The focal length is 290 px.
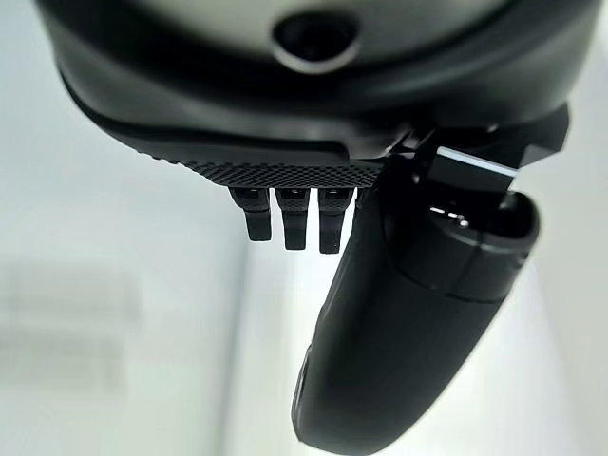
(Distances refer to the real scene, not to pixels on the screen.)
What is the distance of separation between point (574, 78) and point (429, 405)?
84 millimetres

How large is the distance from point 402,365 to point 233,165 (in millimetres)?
68

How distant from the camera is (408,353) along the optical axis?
0.07 metres

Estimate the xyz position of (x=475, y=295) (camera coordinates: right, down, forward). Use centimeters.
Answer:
(3.2, 1.2, 5.9)

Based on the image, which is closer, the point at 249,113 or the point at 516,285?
the point at 249,113

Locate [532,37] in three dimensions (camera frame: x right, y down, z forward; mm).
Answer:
(31, -29, 41)

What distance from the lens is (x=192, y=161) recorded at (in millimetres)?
70

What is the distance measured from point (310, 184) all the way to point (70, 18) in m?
0.07

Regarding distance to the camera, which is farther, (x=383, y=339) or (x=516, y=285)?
(x=516, y=285)

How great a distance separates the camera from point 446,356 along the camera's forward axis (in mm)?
67

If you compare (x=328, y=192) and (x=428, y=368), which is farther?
(x=328, y=192)

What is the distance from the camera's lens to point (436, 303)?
6.0 centimetres

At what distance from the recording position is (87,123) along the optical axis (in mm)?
358

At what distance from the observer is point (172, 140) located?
0.06 metres

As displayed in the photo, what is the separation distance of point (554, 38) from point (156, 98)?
6.5cm

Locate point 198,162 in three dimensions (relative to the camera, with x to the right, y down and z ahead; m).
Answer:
(-0.030, -0.019, 0.071)

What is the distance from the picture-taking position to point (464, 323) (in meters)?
0.06

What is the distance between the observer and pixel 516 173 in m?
0.06

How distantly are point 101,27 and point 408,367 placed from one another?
0.09 meters

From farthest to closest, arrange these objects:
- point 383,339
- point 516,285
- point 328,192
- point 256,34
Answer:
point 516,285 > point 328,192 > point 383,339 > point 256,34

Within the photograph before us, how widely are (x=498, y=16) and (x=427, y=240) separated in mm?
35

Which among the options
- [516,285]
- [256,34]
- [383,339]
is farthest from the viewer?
[516,285]

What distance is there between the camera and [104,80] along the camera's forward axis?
0.05m
